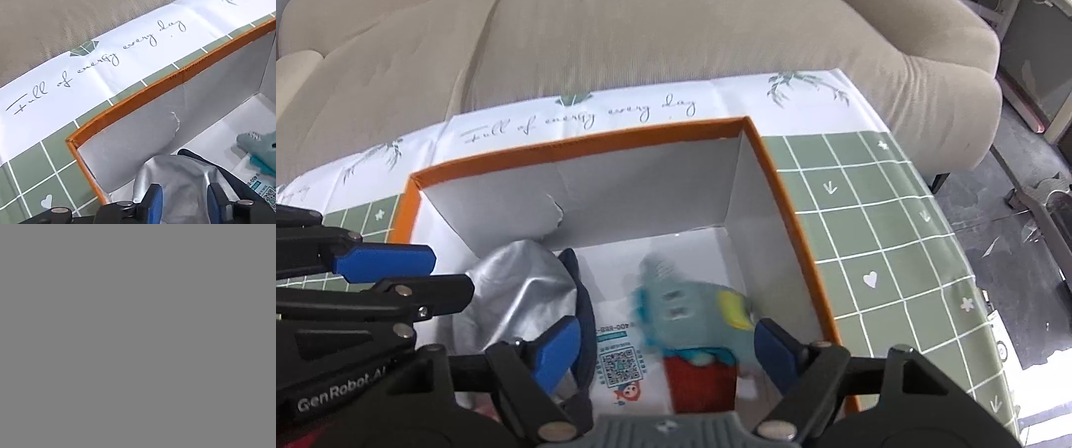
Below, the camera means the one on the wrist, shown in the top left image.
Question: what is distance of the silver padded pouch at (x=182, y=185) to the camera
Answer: 22.4 cm

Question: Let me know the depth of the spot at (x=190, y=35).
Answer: 39.5 cm

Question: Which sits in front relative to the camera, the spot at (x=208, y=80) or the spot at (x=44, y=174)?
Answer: the spot at (x=208, y=80)

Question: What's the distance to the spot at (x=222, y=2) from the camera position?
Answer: 43.3 cm

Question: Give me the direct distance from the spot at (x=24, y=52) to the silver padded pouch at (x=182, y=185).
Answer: 33.6 cm

